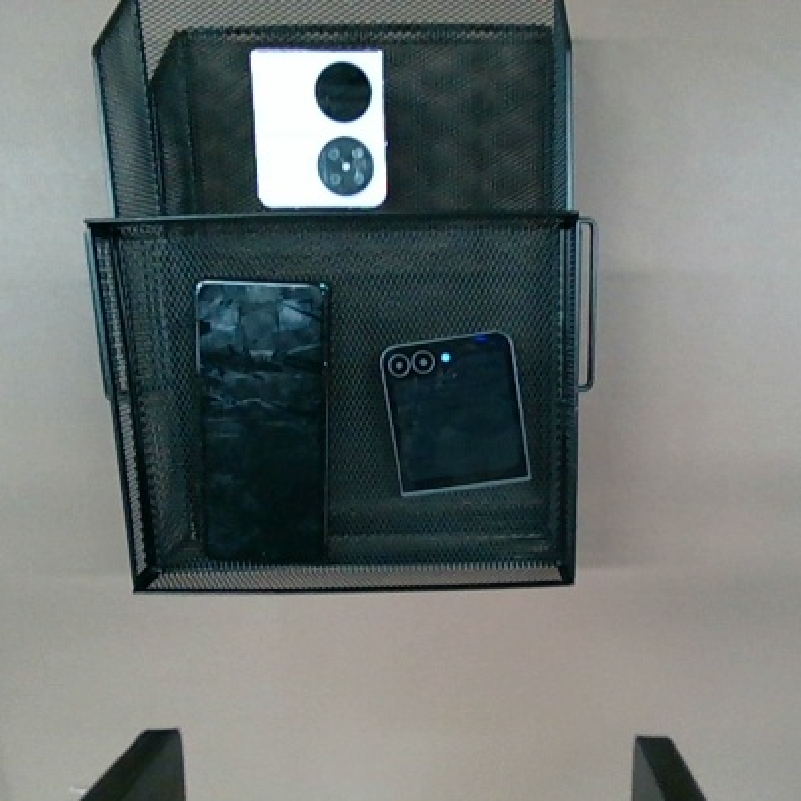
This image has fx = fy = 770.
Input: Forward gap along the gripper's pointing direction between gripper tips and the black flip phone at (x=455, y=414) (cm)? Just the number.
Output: 25.7
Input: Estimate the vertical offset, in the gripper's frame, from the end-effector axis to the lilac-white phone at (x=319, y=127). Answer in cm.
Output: up 22.5
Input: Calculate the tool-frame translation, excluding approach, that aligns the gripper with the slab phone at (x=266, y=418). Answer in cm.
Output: left 9.5, up 6.1
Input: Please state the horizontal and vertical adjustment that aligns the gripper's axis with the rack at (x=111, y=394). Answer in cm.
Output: left 17.5, up 7.4
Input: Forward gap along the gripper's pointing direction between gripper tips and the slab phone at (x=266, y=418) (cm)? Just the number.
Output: 26.0
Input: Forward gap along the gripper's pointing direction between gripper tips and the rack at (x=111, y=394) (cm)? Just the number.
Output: 25.4
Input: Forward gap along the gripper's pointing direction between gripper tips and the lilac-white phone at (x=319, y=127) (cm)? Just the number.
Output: 29.8
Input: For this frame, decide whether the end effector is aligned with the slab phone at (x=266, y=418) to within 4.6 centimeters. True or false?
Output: False
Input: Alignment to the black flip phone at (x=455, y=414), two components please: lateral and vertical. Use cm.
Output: right 0.8, up 6.3
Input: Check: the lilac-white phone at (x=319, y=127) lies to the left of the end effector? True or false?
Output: True
